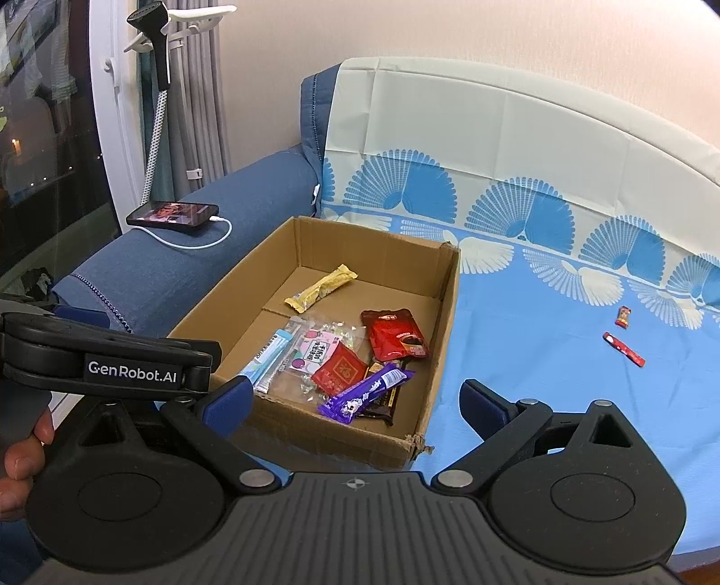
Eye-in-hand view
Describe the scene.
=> A black gripper is in the foreground, in front of an open cardboard box holding several colourful wrapped packets. Behind it is a blue and white covered surface with a shell-like pattern and two small wrapped items on it. On the left, a phone with a white cable rests on a blue padded arm beside a window.
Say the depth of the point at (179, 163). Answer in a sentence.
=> Relative to the camera, the point at (179, 163) sits at a depth of 33.7 inches.
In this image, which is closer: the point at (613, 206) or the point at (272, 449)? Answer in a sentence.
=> From the camera's viewpoint, the closer of the point at (613, 206) and the point at (272, 449) is the point at (272, 449).
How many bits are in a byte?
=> Eight bits
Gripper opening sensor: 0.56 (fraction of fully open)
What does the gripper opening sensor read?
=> 0.56 of fully open
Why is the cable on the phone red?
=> The cable plugged into the phone is white, not red.
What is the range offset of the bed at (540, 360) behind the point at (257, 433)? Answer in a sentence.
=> Relative to the point at (257, 433), the bed at (540, 360) is further back by 6.3 inches.
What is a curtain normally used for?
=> Covering a window
